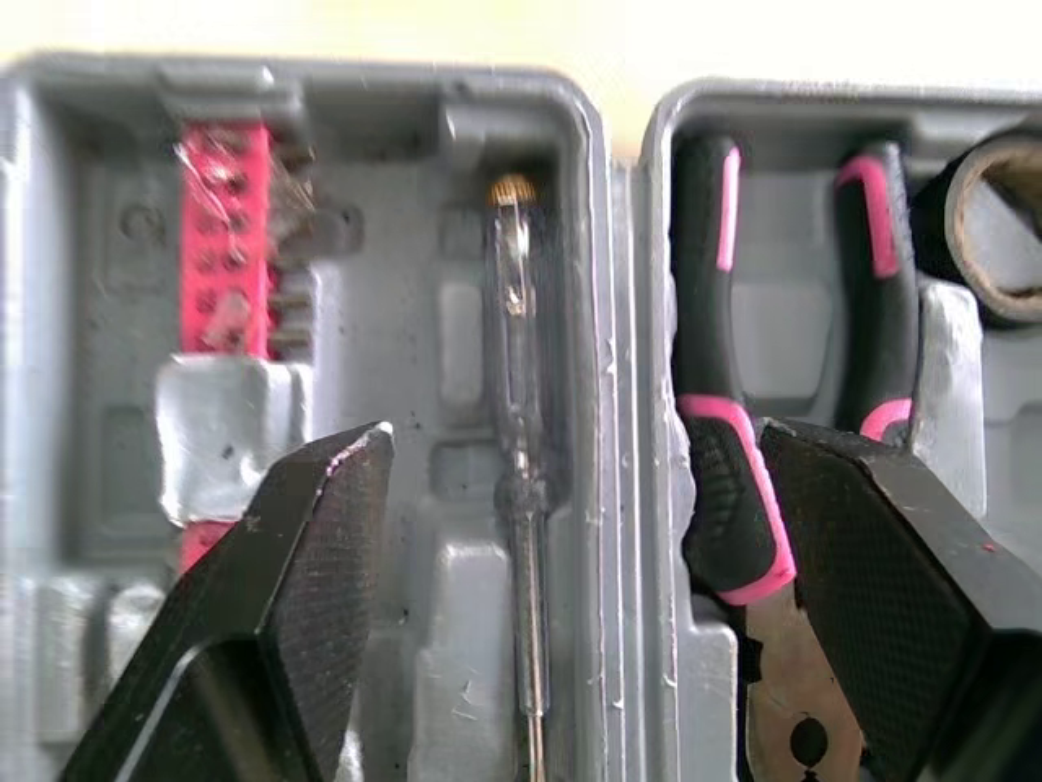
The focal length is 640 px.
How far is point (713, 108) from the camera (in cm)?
13.4
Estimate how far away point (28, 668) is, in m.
0.12
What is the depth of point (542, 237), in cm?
13.4
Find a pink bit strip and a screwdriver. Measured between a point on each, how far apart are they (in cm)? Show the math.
Pink bit strip: at (866, 170), depth ≈ 14.0 cm
Screwdriver: at (512, 196), depth ≈ 13.3 cm
Difference in the image plane ≈ 7.9 cm
Depth difference = 14.0 - 13.3 = 0.7 cm
Distance = √(difference in the image plane² + depth difference²) = √(7.9² + 0.7²) = 7.9 cm
